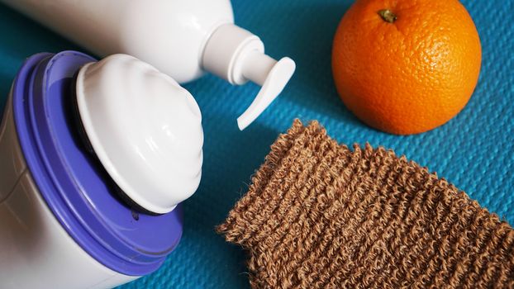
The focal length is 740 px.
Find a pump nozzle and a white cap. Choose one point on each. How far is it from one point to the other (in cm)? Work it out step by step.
Pump nozzle: pixel (246, 67), depth ~ 38.6 cm
White cap: pixel (141, 130), depth ~ 33.0 cm
Difference across the image ~ 5.7 cm
Depth difference = 38.6 - 33.0 = 5.6 cm
Distance = sqrt(difference across the image**2 + depth difference**2) = sqrt(5.7**2 + 5.6**2) = 8.0 cm
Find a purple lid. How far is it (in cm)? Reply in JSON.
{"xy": [82, 173], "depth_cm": 32.7}
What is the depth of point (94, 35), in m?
0.402
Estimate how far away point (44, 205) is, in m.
0.318
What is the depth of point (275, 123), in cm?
42.2
